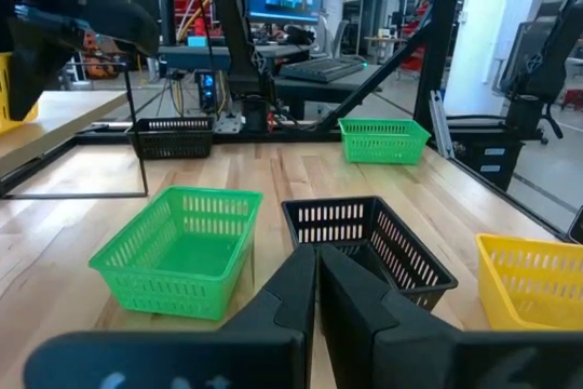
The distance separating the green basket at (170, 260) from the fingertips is 35.6 cm.
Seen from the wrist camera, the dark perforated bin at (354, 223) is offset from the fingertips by 7.8 cm right.
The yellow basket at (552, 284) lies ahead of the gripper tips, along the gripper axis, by 19.3 cm.
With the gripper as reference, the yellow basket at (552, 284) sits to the right.
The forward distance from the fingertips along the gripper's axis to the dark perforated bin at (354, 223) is 31.5 cm.
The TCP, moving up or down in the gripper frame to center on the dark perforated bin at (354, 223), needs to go 12.8 cm down.
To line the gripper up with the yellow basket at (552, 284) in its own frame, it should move 25.0 cm right and 13.9 cm down.
